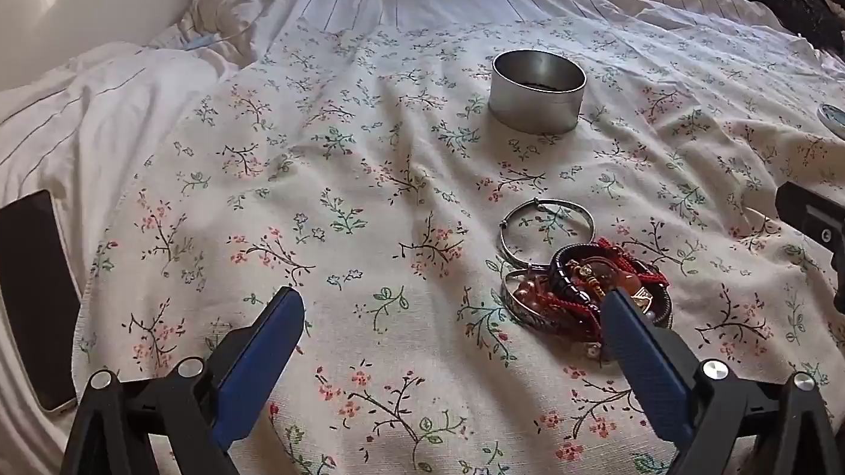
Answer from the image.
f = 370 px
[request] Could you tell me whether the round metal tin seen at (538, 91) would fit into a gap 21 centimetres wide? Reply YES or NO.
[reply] YES.
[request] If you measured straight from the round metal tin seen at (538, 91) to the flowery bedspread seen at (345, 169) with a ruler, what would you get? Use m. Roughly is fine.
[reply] 0.19 metres.
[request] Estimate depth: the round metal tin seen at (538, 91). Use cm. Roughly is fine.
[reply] 32 centimetres.
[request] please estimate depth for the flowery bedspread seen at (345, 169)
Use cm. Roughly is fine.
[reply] 32 centimetres.
